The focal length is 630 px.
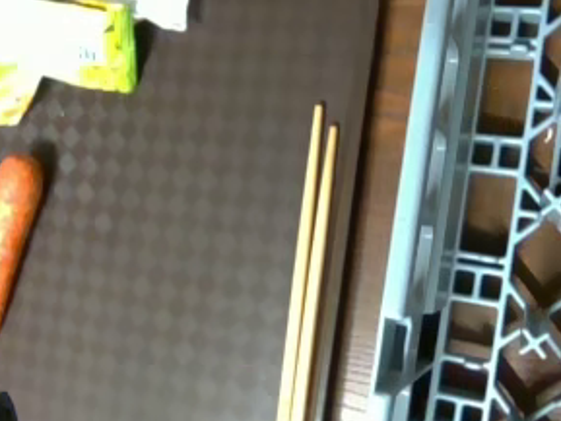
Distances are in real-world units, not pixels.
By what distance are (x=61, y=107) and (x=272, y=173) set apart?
0.162 m

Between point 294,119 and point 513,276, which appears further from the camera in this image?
point 294,119

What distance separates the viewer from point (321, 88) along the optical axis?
0.363 meters

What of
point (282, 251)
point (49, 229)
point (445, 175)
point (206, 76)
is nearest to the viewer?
point (445, 175)

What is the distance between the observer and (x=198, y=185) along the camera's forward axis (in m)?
0.392

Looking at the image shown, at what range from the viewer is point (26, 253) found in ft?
1.444

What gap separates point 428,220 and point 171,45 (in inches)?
8.57

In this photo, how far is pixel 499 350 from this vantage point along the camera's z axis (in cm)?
30.7

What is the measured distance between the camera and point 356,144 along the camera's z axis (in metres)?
0.348

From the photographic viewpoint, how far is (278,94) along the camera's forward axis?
1.227 feet

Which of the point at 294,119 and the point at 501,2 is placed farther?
the point at 294,119

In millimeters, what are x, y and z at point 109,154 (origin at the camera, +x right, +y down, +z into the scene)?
(-109, -36, 419)

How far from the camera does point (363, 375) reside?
0.344 metres

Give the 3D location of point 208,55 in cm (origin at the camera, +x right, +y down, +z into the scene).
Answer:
(-4.3, -9.6, 39.4)

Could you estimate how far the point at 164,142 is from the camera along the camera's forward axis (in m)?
0.403

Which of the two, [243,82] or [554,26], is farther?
[243,82]

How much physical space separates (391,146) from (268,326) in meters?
0.125

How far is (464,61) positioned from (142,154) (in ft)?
0.707

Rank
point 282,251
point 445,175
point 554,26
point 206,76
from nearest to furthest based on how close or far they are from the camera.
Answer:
point 445,175, point 554,26, point 282,251, point 206,76

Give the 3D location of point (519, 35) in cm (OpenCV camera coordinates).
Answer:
(12.4, -9.1, 31.6)

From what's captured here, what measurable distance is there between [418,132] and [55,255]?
0.281 m

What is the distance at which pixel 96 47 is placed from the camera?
15.22 inches

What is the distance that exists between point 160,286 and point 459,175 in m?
0.197
